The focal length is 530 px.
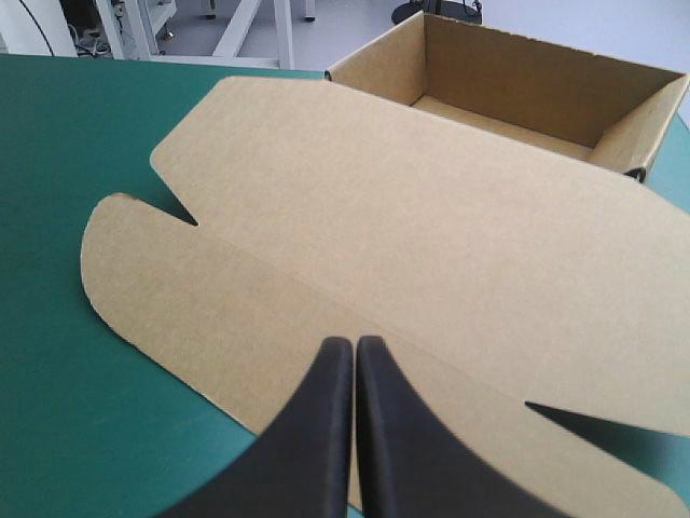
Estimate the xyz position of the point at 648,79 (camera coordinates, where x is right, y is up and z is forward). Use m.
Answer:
(0.286, 0.145, 0.506)

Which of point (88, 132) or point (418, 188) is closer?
point (418, 188)

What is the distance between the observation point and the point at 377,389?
0.094 metres

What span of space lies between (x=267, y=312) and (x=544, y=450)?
18.9 centimetres

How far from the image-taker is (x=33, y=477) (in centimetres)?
30.9

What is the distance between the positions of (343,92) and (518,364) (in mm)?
273

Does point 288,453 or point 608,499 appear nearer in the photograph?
point 288,453

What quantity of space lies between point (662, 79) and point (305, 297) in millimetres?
394

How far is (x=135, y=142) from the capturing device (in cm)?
56.2

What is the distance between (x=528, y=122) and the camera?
0.601m

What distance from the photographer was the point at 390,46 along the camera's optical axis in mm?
560

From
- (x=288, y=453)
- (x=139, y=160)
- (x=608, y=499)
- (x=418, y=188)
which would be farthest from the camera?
(x=139, y=160)

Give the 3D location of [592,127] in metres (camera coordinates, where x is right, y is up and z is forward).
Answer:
(0.261, 0.111, 0.564)

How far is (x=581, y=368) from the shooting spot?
306mm

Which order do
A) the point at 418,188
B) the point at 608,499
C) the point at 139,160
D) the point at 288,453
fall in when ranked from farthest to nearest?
the point at 139,160, the point at 418,188, the point at 608,499, the point at 288,453

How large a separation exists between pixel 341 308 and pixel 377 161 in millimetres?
126

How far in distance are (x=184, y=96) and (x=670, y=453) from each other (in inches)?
22.87

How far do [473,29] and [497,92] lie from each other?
0.073 meters

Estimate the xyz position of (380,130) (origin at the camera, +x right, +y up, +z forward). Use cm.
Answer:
(3.0, 8.5, 43.6)

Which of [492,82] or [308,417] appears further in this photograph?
[492,82]

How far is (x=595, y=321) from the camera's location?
12.49 inches

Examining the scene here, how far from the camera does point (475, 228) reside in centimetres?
36.7

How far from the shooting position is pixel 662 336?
306 mm
